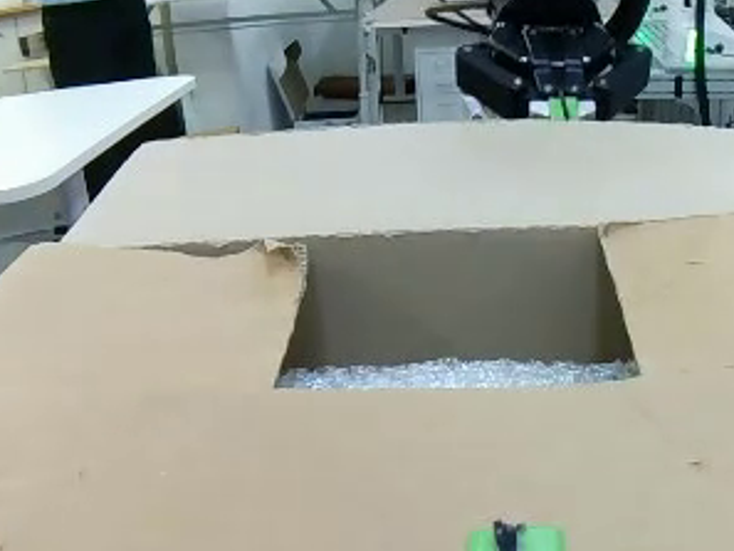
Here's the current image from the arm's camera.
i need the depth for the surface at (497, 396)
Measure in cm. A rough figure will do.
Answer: Roughly 23cm from the viewpoint.
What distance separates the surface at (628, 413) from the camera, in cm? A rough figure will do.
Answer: Close to 21cm.
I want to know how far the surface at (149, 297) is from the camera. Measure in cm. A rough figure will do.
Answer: Its depth is about 32cm.
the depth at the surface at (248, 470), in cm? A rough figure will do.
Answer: 21cm.
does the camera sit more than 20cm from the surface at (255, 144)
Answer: yes
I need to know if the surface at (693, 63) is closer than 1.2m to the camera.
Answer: no
